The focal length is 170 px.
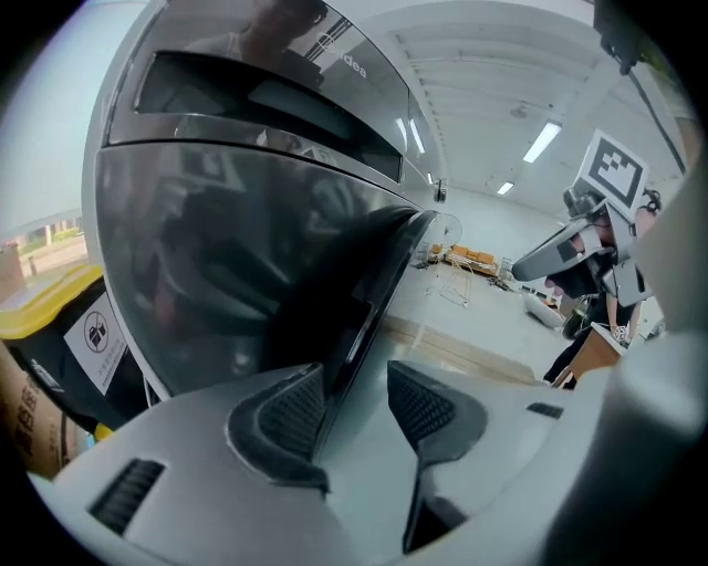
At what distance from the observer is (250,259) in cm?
7.0

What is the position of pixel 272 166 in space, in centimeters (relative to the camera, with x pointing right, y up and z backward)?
(-3.7, 5.3, -6.2)

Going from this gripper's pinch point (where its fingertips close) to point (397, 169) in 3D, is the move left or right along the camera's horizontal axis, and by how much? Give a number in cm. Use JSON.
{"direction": "right", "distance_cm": 3.4}

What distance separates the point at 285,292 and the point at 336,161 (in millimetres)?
84

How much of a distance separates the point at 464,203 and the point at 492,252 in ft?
6.19

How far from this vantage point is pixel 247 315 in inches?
3.04

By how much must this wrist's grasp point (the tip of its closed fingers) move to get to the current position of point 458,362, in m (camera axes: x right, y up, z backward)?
(0.714, -0.497, -0.871)

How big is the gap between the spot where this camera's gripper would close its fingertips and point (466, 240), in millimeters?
6348

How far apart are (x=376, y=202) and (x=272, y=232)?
3.57 inches

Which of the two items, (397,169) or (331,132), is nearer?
(331,132)

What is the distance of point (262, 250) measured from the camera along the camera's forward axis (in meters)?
0.07

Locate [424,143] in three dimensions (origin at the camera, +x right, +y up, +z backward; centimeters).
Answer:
(9.6, 19.2, -17.9)

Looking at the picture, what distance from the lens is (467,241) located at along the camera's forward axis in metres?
4.96

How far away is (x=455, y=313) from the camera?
211.2 cm

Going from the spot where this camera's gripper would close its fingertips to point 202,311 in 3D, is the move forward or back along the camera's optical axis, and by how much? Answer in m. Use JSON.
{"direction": "back", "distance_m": 0.051}

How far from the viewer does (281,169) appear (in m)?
0.07

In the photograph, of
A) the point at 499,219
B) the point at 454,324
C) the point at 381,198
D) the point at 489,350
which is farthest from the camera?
the point at 499,219

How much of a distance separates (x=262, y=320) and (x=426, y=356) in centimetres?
117.3

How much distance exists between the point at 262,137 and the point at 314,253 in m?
0.07

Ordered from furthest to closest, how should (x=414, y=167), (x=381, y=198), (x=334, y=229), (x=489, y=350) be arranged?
(x=489, y=350), (x=414, y=167), (x=381, y=198), (x=334, y=229)

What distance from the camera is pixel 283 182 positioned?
6.9 centimetres

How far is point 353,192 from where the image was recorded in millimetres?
107

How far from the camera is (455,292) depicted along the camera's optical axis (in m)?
2.89

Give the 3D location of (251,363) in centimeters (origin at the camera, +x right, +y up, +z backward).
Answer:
(-6.9, -5.4, -9.5)

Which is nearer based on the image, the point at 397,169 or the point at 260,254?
the point at 260,254

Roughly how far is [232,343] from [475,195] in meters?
6.61

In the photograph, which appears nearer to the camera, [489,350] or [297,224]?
[297,224]
